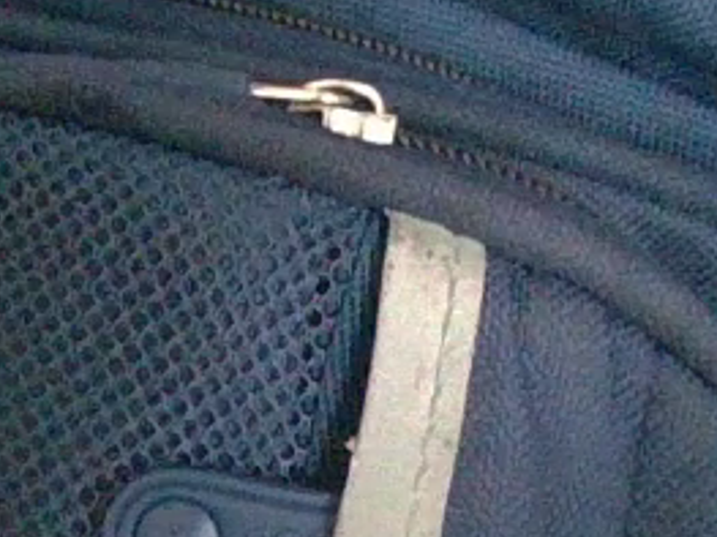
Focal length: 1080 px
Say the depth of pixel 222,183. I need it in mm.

110mm

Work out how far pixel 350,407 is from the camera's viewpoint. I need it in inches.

4.1in

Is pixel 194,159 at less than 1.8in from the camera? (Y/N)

N

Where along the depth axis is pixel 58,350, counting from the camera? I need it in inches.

4.2in

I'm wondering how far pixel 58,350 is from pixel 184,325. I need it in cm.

1.3cm

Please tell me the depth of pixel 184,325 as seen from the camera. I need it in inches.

4.2in

